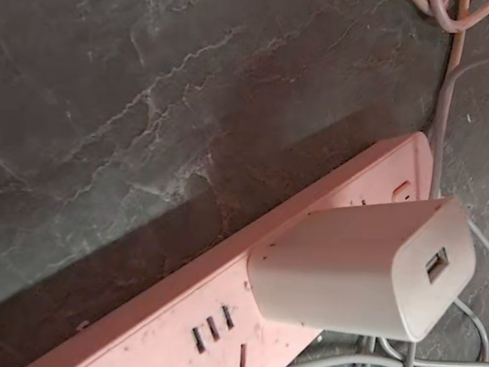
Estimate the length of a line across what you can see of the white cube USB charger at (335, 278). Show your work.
Physical span ≈ 7.2 cm
Edges: (252, 286), (475, 266)
Span in pixels = sqrt((475 - 252)^2 + (286 - 266)^2) = 224 px
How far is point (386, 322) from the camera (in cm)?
13.7
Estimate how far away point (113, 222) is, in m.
0.169
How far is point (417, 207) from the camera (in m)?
0.156
